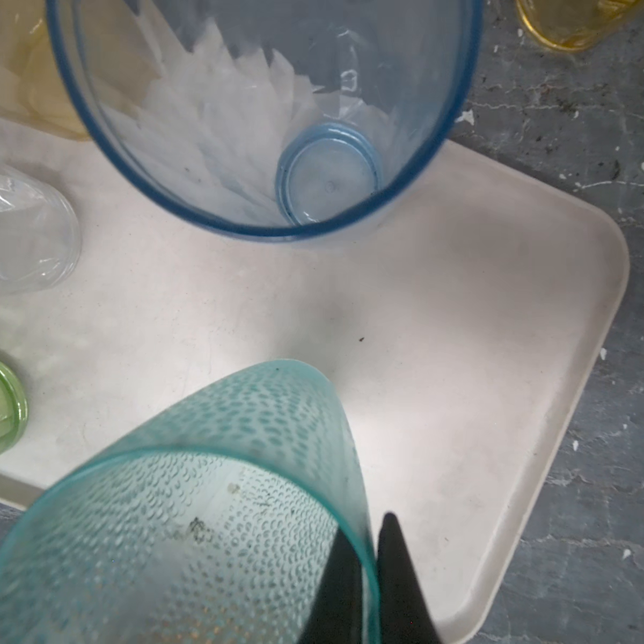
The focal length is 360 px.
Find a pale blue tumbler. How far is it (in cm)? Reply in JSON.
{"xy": [303, 162], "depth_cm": 20.4}
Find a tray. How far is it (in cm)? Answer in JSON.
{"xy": [449, 318], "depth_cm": 21.7}
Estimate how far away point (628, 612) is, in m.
0.243
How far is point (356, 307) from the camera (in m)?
0.215
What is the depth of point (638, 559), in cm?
23.9
